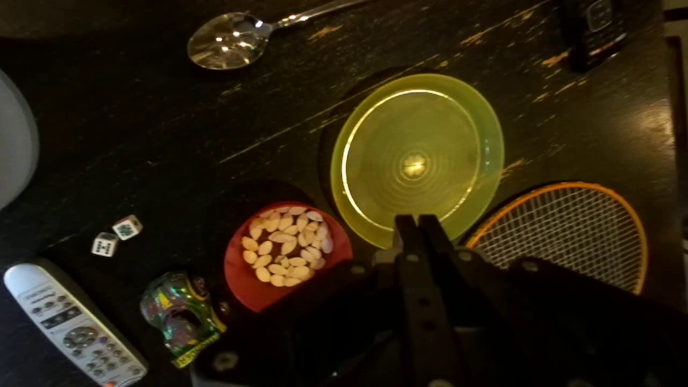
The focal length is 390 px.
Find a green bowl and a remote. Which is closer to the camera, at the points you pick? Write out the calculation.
Green bowl: pixel (419, 153), depth: about 41.0 cm
Remote: pixel (58, 307), depth: about 35.7 cm
Compare the depths: 35.7 < 41.0
Closer to the camera: remote
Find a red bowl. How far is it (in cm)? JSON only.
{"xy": [256, 293], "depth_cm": 38.7}
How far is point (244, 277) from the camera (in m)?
0.384
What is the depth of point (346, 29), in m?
0.359
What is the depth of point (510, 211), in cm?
45.3
